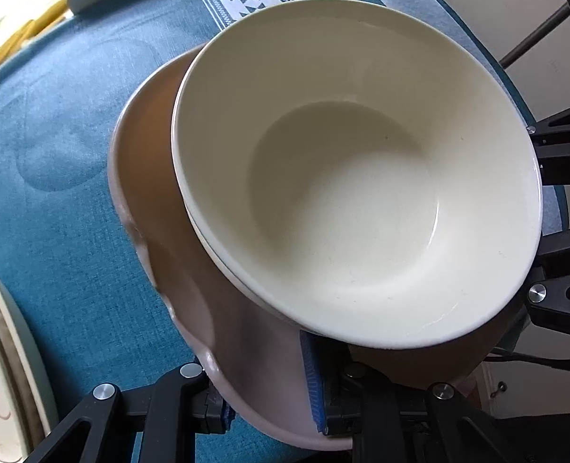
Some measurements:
depth to the surface at (307, 230) (m): 0.107
depth to the surface at (211, 121) (m): 0.084
depth to the surface at (455, 390) (m): 0.064
depth to the surface at (342, 224) (m): 0.109
depth to the surface at (248, 37) (m): 0.083
depth to the surface at (105, 362) (m): 0.123
